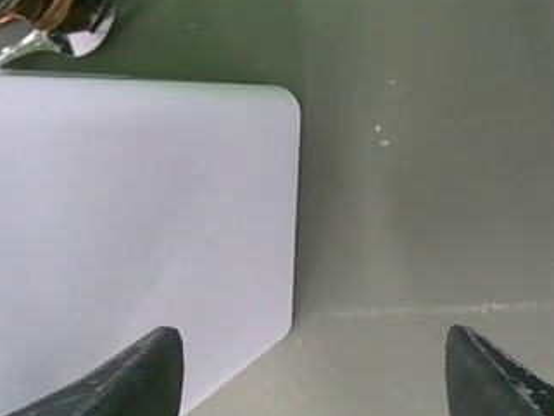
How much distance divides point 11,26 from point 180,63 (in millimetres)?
81

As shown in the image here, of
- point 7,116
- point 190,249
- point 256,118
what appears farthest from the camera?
point 256,118

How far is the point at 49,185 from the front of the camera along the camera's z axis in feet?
0.44

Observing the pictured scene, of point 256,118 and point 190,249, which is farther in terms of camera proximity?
point 256,118

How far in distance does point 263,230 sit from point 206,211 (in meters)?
0.03

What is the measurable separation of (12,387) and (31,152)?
0.04 meters

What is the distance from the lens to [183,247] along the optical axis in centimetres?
17.8

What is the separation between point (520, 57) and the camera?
194 millimetres

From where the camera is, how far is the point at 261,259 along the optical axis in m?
0.22

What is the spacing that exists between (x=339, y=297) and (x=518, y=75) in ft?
0.31

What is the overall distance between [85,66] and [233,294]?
0.395 feet

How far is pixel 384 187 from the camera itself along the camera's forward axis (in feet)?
0.72

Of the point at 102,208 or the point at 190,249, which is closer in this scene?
the point at 102,208

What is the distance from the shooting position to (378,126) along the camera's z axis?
8.57 inches

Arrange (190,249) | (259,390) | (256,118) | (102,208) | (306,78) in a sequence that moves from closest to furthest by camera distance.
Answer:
(102,208)
(190,249)
(256,118)
(306,78)
(259,390)

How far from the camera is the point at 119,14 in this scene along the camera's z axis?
0.851ft

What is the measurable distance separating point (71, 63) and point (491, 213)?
17.1cm

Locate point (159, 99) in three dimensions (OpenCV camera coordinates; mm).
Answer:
(-28, -26, 165)

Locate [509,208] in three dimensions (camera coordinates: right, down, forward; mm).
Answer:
(71, 0, 202)

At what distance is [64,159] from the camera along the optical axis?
13.7 cm

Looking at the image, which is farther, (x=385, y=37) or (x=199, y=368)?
(x=385, y=37)

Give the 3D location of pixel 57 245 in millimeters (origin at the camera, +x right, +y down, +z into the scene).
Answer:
(-43, 8, 137)

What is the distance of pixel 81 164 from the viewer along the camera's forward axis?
14.1cm
